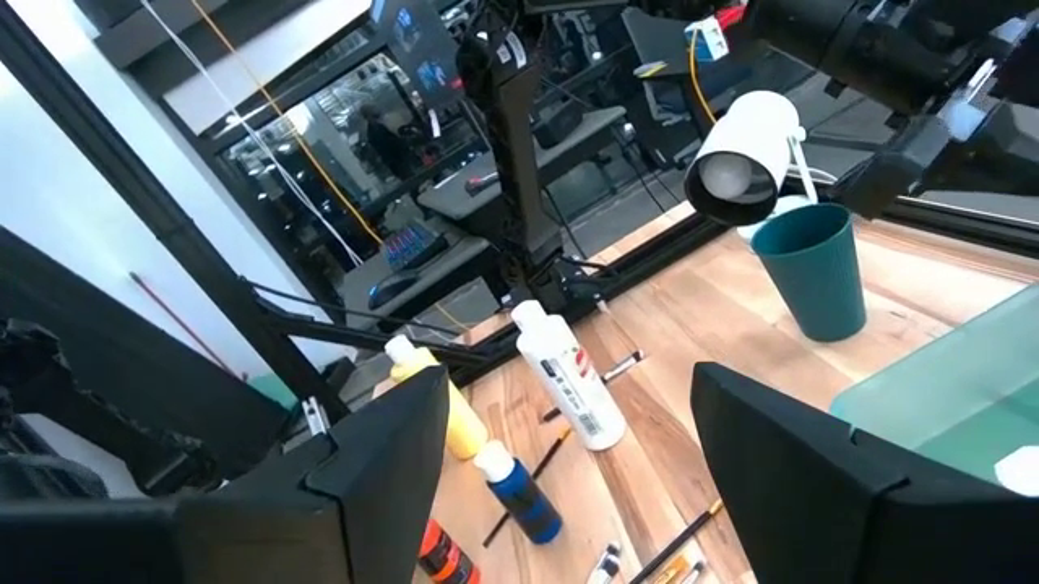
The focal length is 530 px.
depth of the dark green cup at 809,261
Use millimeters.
429 millimeters, roughly.
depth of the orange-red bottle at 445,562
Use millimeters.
434 millimeters, roughly.
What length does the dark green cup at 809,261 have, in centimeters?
It comes to about 12.3 centimeters.
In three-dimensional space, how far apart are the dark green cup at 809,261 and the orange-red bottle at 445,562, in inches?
Around 15.3 inches, point to point.
